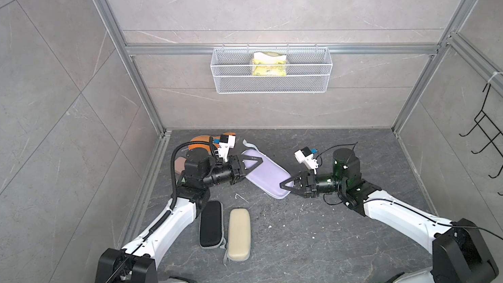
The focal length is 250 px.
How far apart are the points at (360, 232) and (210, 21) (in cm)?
92.7
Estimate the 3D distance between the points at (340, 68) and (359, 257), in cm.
72.1
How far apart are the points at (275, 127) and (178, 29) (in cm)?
60.6
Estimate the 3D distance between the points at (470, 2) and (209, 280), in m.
1.24
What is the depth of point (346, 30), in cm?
89.5
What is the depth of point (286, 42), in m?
0.93
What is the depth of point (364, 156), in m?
1.13
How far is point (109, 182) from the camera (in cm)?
87.0
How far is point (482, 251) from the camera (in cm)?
44.8
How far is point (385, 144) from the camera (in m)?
1.18
